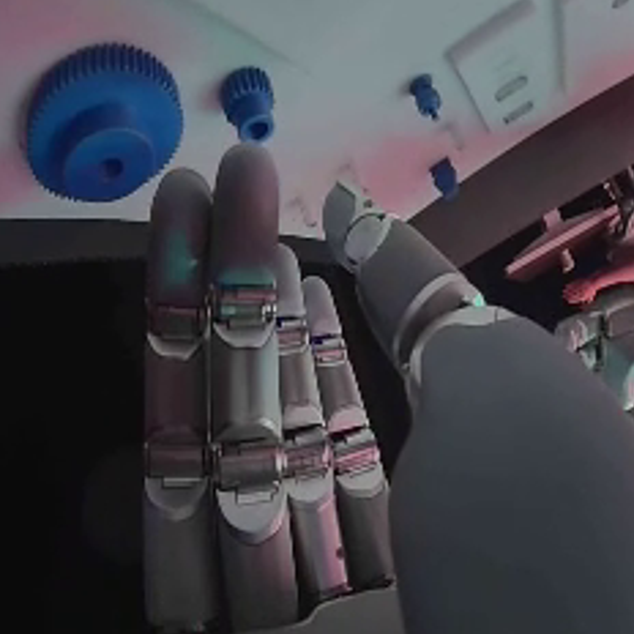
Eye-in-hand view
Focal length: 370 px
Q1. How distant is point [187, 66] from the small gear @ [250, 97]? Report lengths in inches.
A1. 1.1

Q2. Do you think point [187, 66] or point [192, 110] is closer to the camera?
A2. point [187, 66]

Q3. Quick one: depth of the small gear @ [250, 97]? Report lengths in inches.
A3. 5.9

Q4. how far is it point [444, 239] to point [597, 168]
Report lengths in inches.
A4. 10.9

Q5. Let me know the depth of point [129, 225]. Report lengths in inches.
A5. 8.4

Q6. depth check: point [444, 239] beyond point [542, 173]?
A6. yes

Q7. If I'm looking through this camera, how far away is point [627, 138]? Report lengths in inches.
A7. 14.6

